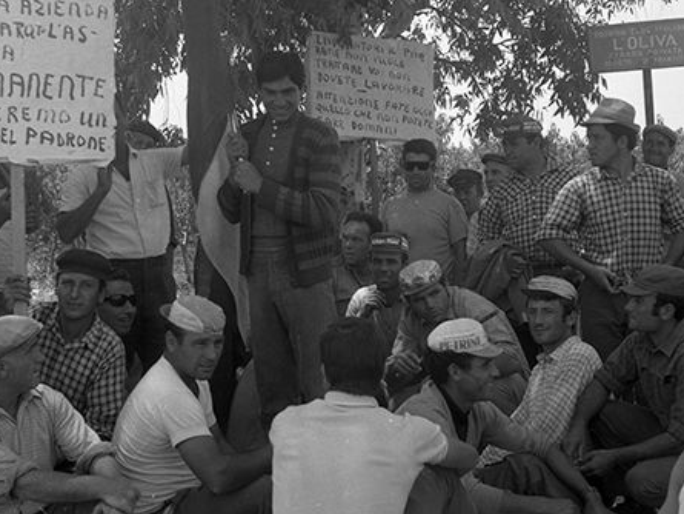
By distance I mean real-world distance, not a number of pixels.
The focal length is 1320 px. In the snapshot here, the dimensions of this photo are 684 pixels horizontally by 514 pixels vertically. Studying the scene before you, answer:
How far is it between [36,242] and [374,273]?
14.2 meters

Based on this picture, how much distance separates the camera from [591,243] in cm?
682

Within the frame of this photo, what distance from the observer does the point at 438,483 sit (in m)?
4.71

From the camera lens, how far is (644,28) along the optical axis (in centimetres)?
839

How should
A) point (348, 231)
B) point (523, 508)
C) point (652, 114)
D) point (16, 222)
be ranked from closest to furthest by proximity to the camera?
1. point (523, 508)
2. point (16, 222)
3. point (348, 231)
4. point (652, 114)

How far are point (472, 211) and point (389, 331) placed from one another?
2.33 metres

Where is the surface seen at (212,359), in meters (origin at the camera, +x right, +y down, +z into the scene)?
(-0.53, 0.42, 5.40)

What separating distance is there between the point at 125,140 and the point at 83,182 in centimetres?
39

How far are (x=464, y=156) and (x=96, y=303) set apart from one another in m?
21.7

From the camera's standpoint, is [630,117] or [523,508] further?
[630,117]

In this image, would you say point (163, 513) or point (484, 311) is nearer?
point (163, 513)

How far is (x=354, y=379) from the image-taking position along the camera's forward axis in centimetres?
442

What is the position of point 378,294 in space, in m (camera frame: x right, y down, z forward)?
(0.19, 0.19, 6.79)

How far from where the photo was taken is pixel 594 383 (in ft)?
19.4

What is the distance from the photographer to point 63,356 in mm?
6067

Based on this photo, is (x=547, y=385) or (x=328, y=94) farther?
(x=328, y=94)

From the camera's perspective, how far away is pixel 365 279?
294 inches

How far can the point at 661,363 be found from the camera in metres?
5.72

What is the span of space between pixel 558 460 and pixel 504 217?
2459 millimetres

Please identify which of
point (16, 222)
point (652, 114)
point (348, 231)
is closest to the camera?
point (16, 222)

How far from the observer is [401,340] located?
20.8 feet

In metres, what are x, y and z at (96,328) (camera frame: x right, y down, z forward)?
(-1.14, 0.33, 6.15)

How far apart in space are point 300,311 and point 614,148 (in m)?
1.85
